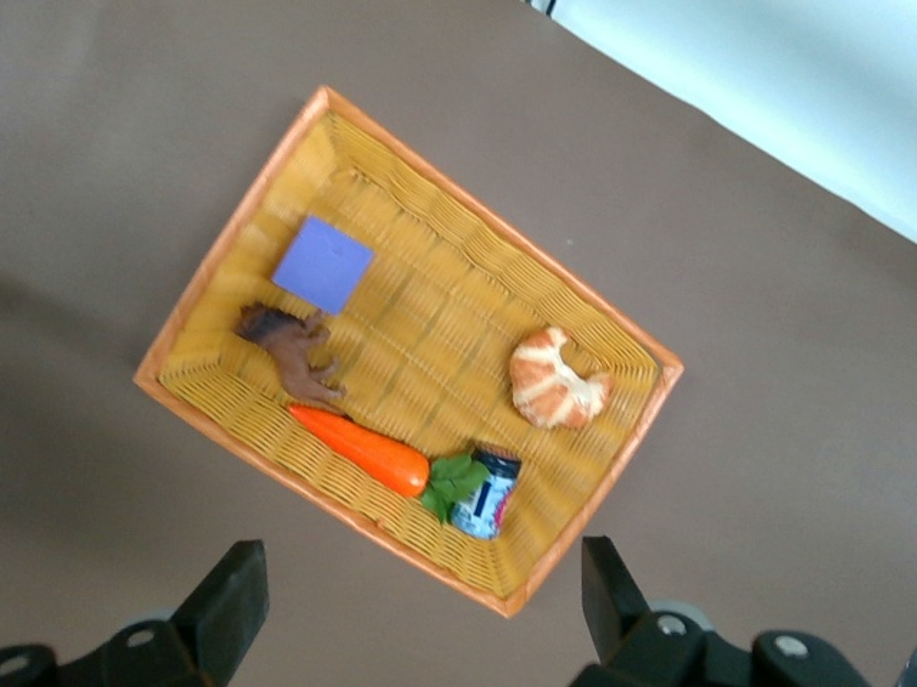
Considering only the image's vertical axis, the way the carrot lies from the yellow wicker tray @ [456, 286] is down.
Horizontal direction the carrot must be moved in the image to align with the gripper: right.
